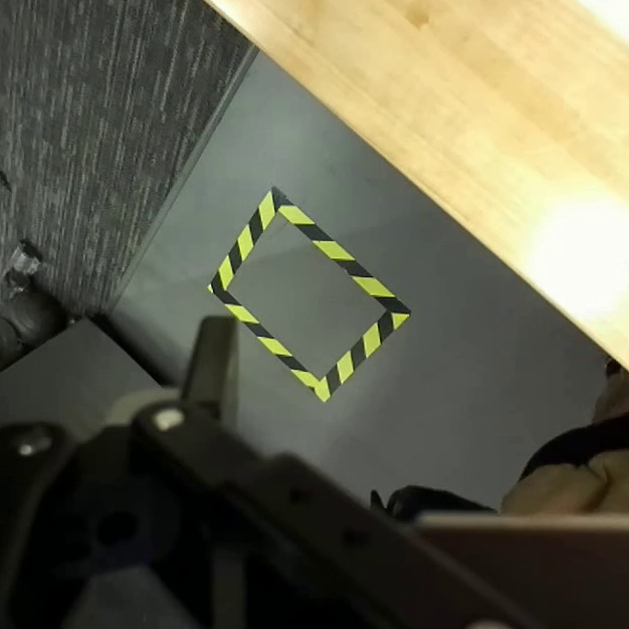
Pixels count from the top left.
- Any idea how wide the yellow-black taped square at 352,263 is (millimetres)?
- I'd say 508 mm.
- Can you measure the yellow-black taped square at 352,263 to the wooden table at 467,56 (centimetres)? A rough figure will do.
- Approximately 141 cm.
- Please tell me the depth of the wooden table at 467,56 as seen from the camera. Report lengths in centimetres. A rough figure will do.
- 52 cm from the camera.
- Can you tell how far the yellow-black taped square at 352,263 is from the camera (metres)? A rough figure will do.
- The camera is 1.92 m from the yellow-black taped square at 352,263.
